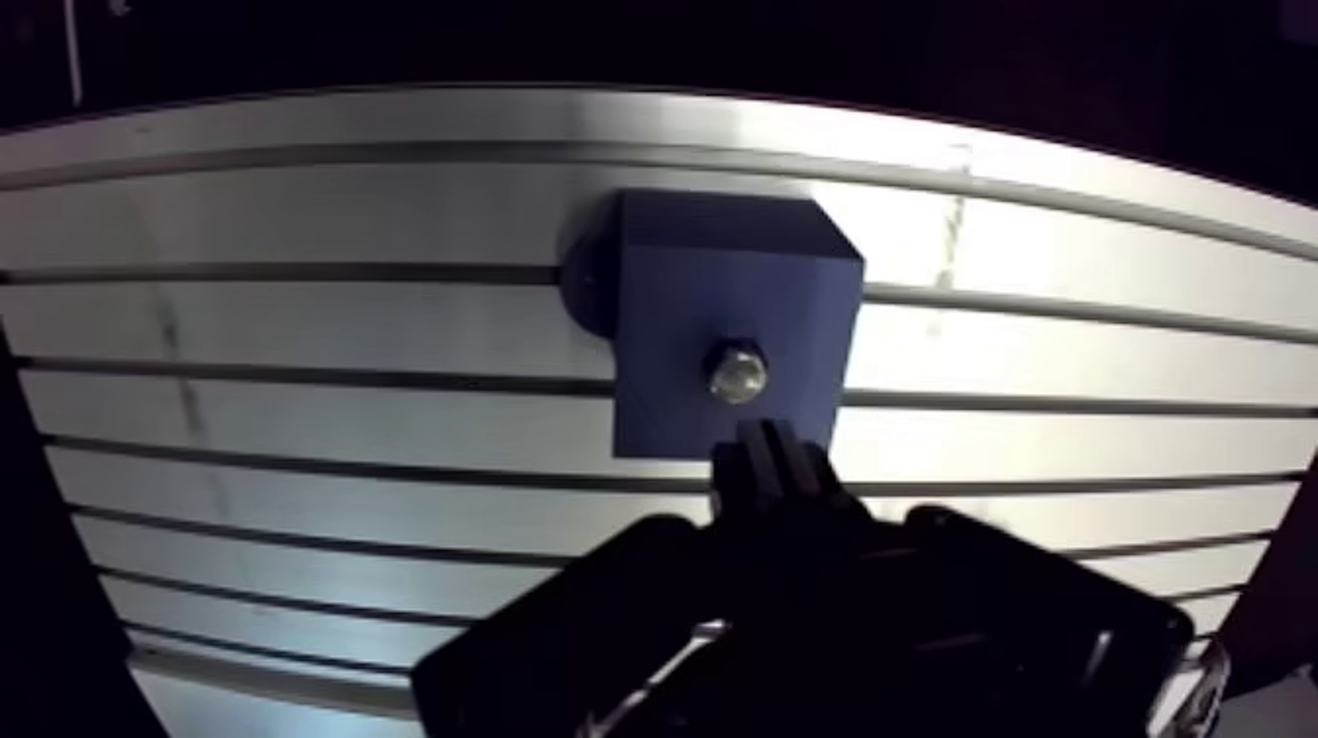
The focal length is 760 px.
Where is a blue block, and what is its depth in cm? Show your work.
Position in the image: (738, 265)
Edge pixels: (619, 323), (852, 330)
Apparent size = sqrt((852 - 619)^2 + (330 - 323)^2) = 233 px
Physical size ≈ 7.3 cm
Distance from the camera = focal length * physical size / apparent size = 760 * 7.3 / 233 = 23.8 cm
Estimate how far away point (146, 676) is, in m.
0.412
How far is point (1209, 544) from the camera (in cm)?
38.0
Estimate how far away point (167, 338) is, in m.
0.307
